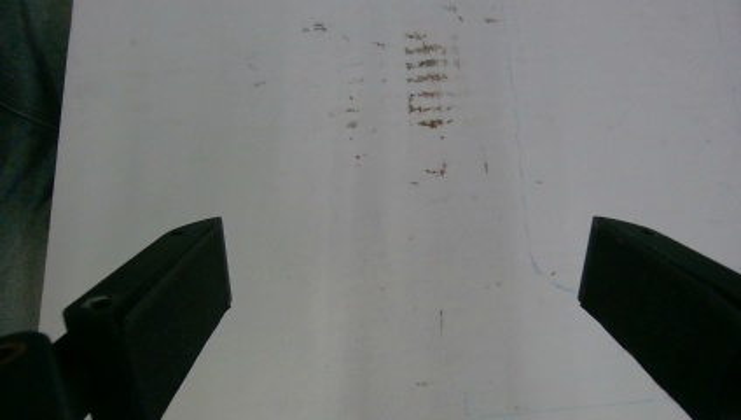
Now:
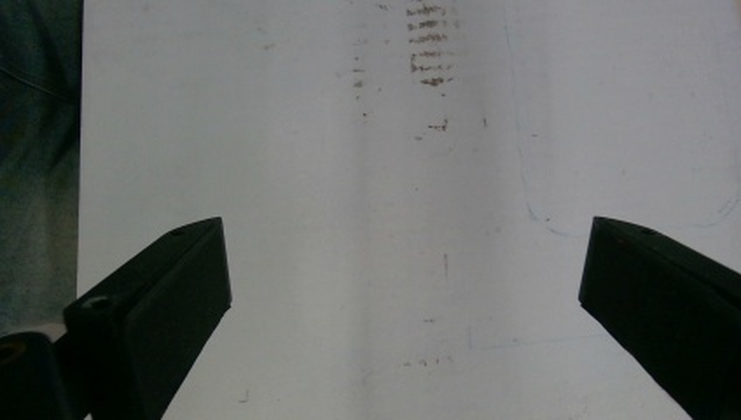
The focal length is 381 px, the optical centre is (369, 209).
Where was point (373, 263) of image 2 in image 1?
[362, 318]
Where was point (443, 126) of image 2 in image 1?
[441, 171]
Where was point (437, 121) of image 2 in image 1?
[435, 165]
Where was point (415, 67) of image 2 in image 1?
[412, 108]
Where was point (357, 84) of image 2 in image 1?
[351, 125]
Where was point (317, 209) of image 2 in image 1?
[303, 257]
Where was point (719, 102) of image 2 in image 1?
[737, 150]
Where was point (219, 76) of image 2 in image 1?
[206, 113]
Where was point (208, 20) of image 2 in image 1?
[198, 55]
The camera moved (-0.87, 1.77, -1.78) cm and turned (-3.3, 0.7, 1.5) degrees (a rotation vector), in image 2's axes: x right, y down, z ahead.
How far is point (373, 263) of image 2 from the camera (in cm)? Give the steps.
Same point in image 1: (362, 318)
Lens distortion: small
With the camera's turn undone = (362, 318) rotated by (3.3, -0.7, -1.5) degrees = (360, 295)
Disparity in y = 295 − 263 = 32 px
Pixels from centre = 295 − 209 = 86 px
Depth = (focal length × move down − pixels from centre × move ahead) ÷ disparity = (381 × 1.77 − 86 × (-1.78)) ÷ 32 = (674.37 − (-153.08)) ÷ 32 = 827.45 ÷ 32 = 25.9 cm
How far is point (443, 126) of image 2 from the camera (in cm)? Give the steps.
Same point in image 1: (441, 171)
Lens distortion: small
With the camera's turn undone = (441, 171) rotated by (3.3, -0.7, -1.5) degrees = (435, 147)
Disparity in y = 147 − 126 = 21 px
Pixels from centre = 147 − 209 = -62 px
Depth = (focal length × move down − pixels from centre × move ahead) ÷ disparity = (381 × 1.77 − (-62) × (-1.78)) ÷ 21 = (674.37 − 110.36) ÷ 21 = 564.01 ÷ 21 = 26.9 cm
